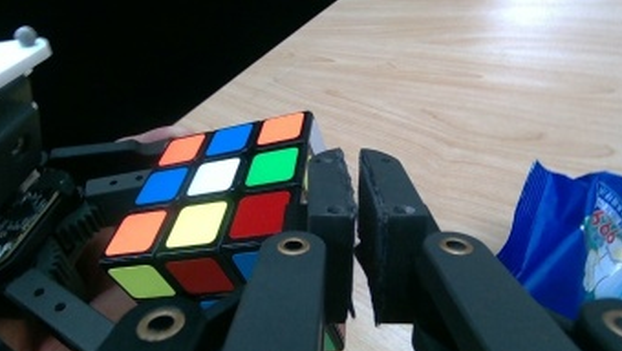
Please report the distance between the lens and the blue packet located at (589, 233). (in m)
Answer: Depth: 0.172 m.
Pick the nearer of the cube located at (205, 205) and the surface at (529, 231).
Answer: The cube located at (205, 205) is nearer the lens.
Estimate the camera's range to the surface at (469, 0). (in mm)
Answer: Roughly 456 mm from the viewpoint.
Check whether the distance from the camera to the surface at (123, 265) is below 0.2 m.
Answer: yes
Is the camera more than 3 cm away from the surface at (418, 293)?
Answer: yes
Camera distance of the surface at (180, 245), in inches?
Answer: 4.3 in.
